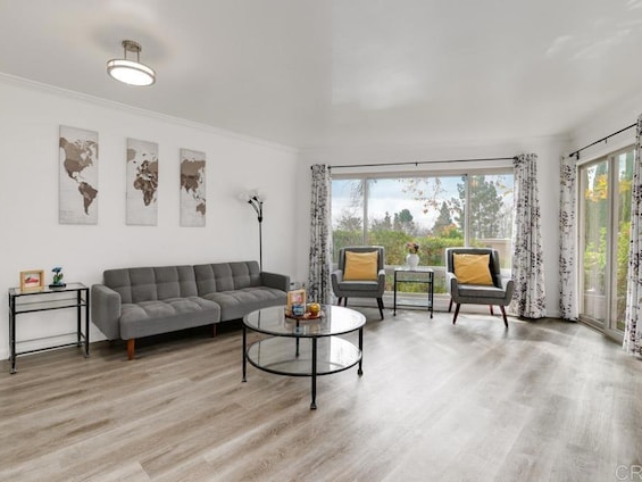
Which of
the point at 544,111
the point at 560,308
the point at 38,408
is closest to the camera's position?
the point at 38,408

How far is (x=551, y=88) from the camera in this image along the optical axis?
131 inches

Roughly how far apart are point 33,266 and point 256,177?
9.67ft

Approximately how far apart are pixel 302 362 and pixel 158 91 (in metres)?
2.91

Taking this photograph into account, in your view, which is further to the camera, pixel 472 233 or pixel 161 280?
pixel 472 233

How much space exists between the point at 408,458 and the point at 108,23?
3.19m

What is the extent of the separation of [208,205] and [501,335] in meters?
3.97

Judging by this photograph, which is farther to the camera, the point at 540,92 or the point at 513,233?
the point at 513,233

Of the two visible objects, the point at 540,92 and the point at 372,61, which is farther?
the point at 540,92

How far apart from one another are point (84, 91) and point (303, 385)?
3.45 metres

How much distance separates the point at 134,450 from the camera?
193cm

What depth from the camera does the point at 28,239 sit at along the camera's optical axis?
334 cm

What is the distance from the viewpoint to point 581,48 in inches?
103

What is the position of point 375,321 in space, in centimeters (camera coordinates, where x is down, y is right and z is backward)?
(106, 72, -475)

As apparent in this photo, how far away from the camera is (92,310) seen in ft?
11.8

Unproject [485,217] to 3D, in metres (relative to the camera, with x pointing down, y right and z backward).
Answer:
(-0.36, 2.51, -5.46)

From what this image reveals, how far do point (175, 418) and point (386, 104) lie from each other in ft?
11.1

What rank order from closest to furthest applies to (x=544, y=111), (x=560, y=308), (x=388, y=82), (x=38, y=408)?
(x=38, y=408), (x=388, y=82), (x=544, y=111), (x=560, y=308)

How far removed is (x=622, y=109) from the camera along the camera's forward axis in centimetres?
377

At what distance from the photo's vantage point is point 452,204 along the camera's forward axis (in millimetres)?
5618

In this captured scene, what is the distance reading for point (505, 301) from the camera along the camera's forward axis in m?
4.39

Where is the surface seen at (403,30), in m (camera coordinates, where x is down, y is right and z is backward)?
(-1.39, 0.55, -2.37)

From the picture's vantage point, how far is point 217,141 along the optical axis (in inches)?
193
